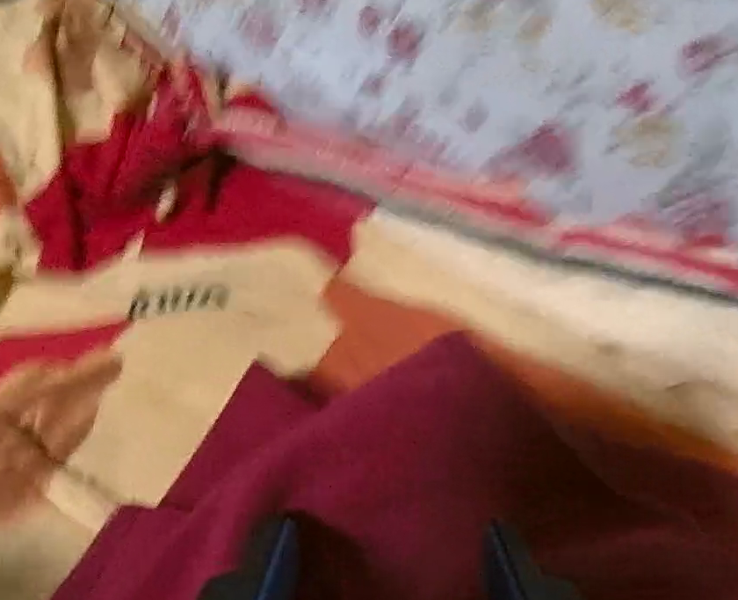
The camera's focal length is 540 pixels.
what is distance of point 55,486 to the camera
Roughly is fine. 0.16 m.
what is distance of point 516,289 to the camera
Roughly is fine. 0.23 m.
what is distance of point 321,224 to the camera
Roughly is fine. 0.26 m.
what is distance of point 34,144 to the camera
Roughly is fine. 0.29 m.
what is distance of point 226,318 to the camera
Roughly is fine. 0.22 m.
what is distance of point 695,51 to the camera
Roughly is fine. 0.18 m.
